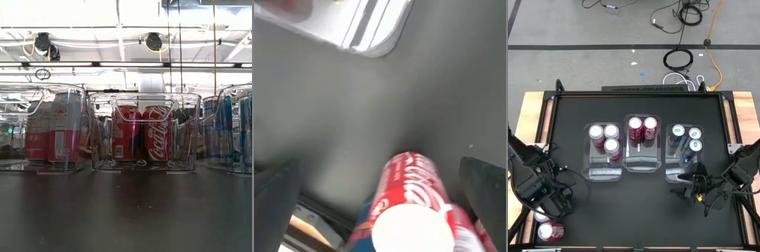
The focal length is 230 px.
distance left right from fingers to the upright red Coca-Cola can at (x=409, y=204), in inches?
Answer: right by 0.9 inches
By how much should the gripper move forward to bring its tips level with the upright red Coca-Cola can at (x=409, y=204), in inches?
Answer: 1.1 inches
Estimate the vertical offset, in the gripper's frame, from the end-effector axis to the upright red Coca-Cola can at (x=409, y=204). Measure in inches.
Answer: down by 1.7 inches
